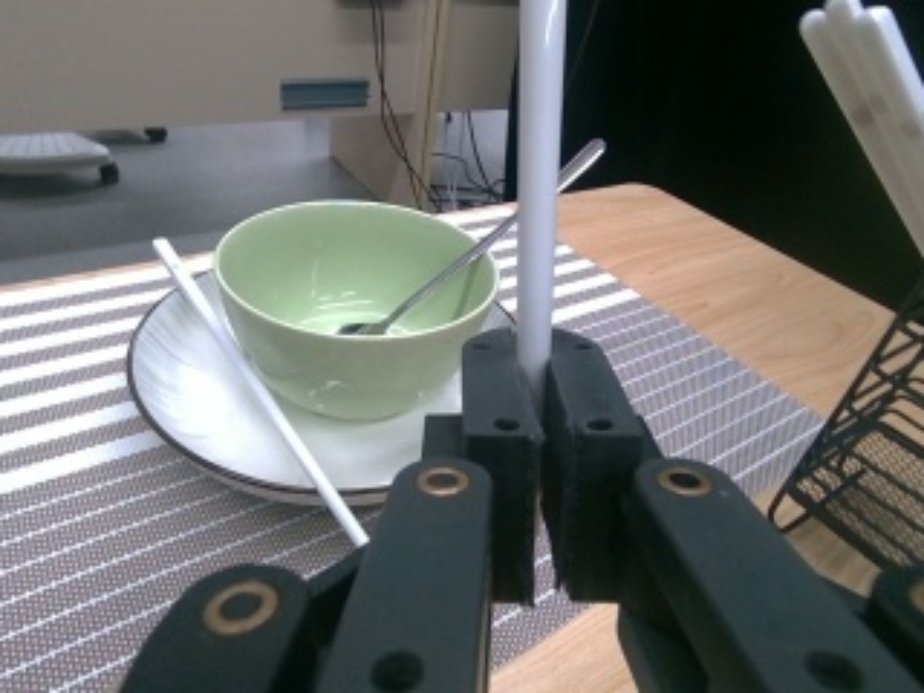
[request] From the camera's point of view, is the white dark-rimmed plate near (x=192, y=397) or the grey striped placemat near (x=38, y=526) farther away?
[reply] the white dark-rimmed plate
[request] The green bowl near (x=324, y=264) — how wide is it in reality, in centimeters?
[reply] approx. 10.1 centimeters
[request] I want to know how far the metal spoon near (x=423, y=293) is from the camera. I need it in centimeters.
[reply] approx. 29.5 centimeters
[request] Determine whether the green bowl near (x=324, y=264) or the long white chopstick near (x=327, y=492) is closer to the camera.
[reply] the long white chopstick
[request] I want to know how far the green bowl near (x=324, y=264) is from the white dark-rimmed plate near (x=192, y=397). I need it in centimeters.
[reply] approx. 9.0 centimeters
